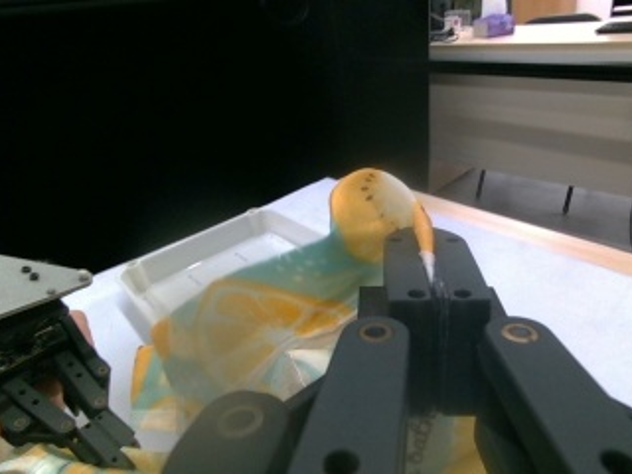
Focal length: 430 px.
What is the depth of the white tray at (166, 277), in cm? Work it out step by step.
Physical size ~ 21.5 cm
Edge pixels: (125, 309), (283, 215)
Apparent size = sqrt((283 - 125)**2 + (309 - 215)**2) = 184 px
Depth = focal length * physical size / apparent size = 430 * 21.5 / 184 = 50.2 cm
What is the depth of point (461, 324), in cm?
8.0
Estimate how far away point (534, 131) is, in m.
1.531
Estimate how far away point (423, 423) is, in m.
0.085
